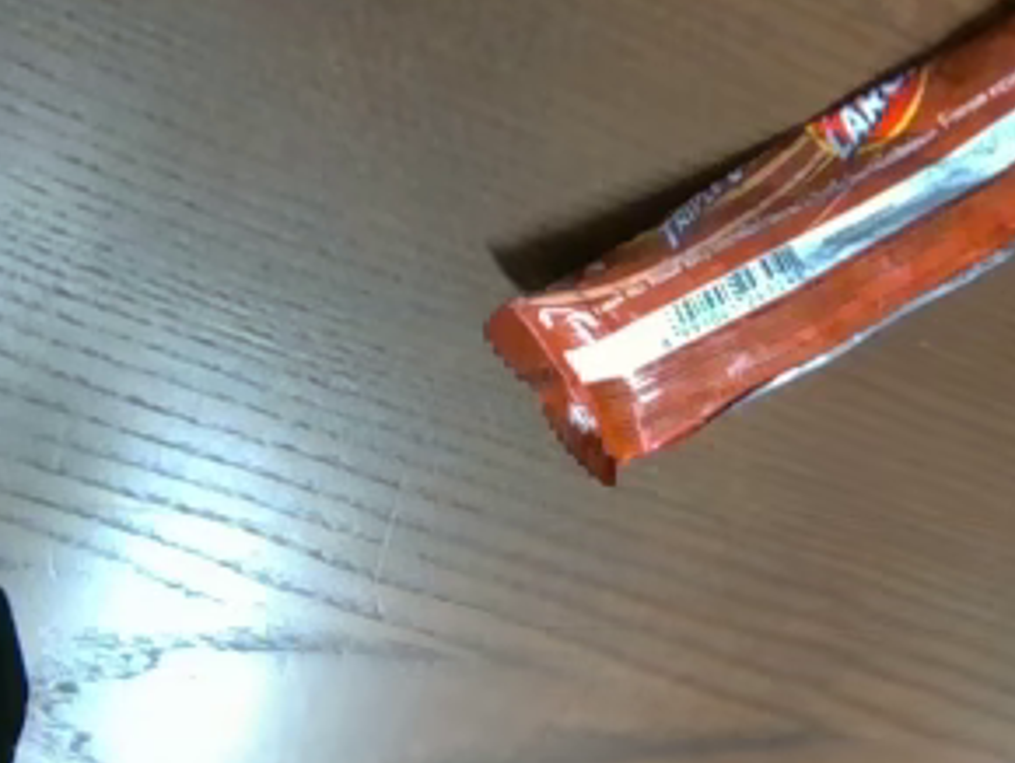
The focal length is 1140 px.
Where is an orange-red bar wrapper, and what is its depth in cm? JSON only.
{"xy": [908, 190], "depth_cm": 24.4}
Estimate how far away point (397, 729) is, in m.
0.286
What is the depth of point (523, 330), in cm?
23.8
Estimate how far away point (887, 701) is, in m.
0.319
